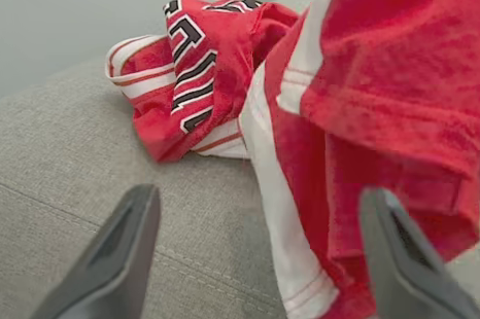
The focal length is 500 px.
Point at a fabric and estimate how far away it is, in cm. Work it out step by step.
Pixel: (182, 71)
Opposite edges: (157, 159), (214, 2)
Span in the image = √((214 − 157)² + (159 − 2)²) = 167 px
Physical span ≈ 11.3 cm
Distance from the camera = focal length × physical span / span in the image = 500 × 11.3 / 167 = 33.8 cm
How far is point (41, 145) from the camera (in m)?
0.355
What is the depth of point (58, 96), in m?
0.407
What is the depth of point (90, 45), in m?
0.868
